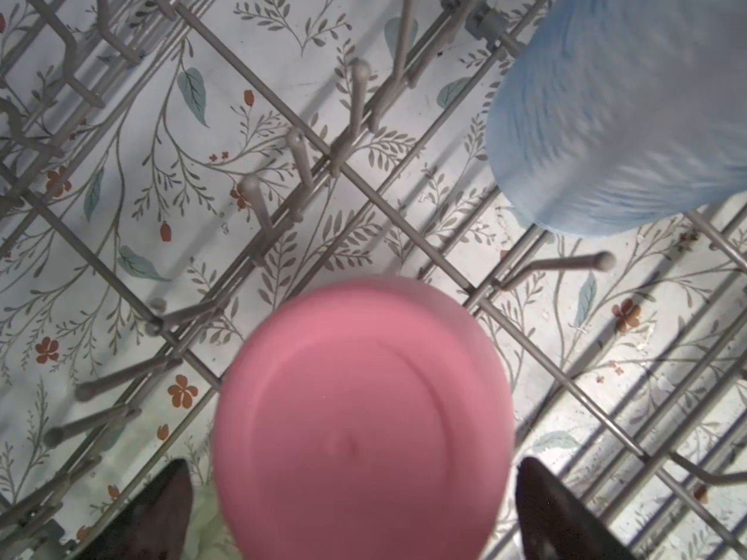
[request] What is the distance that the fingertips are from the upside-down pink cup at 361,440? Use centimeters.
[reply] 2.6 centimeters
